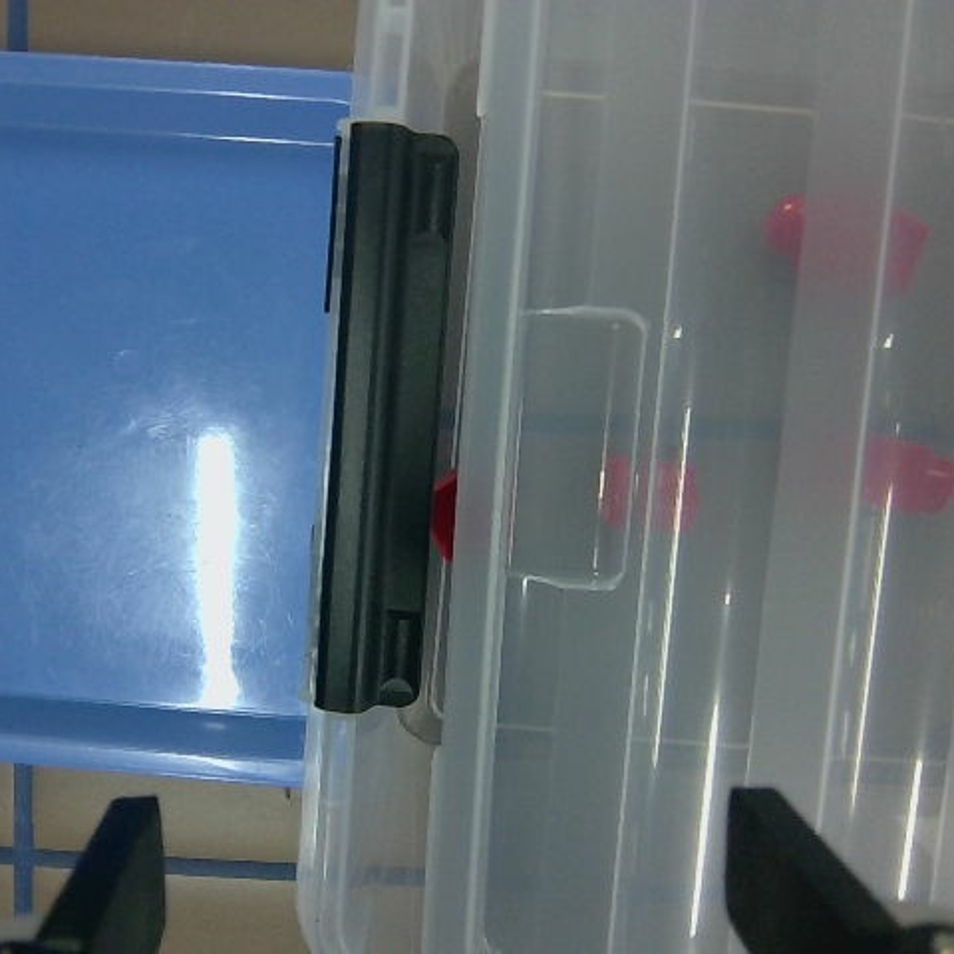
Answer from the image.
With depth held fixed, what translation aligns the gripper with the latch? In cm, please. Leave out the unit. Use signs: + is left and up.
(+1.0, +6.3)
